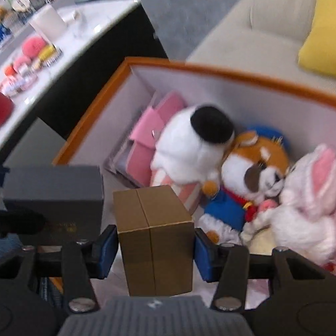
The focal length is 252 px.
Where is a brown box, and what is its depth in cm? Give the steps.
Pixel: (157, 242)
Endpoints: (120, 247), (194, 236)
Apparent size = √((194 − 120)² + (247 − 236)²) = 75 px
Physical size ≈ 3.7 cm
Distance = focal length × physical size / apparent size = 252 × 3.7 / 75 = 12.4 cm
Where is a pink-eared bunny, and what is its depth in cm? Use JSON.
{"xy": [309, 202], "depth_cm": 14.6}
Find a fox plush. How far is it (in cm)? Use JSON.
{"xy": [256, 176], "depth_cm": 19.9}
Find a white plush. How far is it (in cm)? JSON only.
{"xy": [190, 146], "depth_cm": 21.8}
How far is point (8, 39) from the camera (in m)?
1.518
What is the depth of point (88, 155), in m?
0.263
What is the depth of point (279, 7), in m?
0.339
